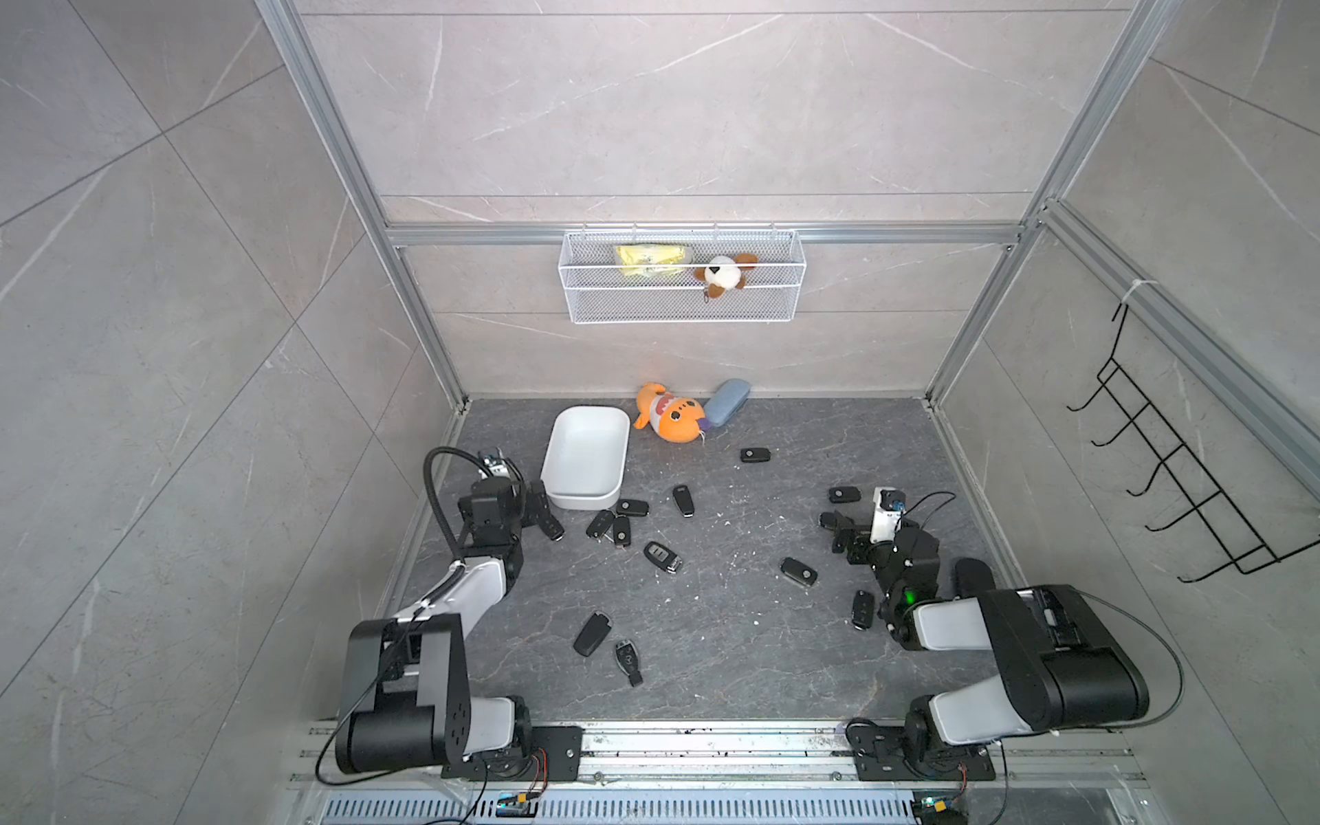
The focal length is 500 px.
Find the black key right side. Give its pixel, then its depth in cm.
(843, 494), 104.5 cm
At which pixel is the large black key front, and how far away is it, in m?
(594, 632), 0.867 m
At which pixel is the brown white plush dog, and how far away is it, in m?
(722, 272), 0.873 m
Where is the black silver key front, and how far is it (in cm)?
(627, 656), 83.5 cm
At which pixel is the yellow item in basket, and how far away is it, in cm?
(633, 260), 85.9 cm
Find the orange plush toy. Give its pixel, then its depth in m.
(672, 418), 1.074 m
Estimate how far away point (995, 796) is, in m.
0.711
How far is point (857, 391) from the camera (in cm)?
128.0
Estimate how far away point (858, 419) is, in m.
1.191
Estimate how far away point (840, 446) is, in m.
1.138
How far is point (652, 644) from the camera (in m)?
0.859
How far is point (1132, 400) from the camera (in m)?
0.744
